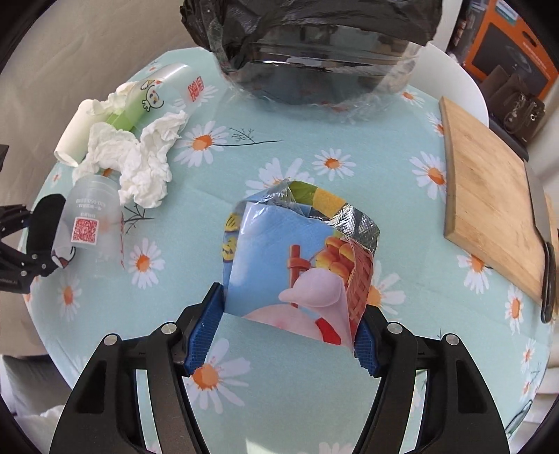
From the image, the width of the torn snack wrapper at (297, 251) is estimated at 7 cm.
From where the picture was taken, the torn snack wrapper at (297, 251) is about 9 cm away.
